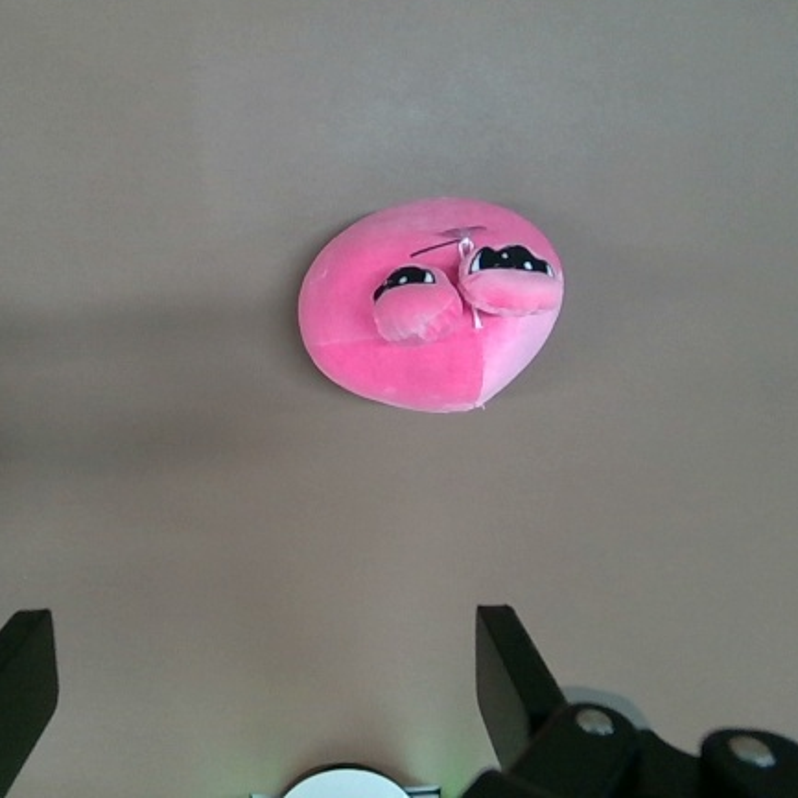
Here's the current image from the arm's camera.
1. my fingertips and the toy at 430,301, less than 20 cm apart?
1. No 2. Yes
1.
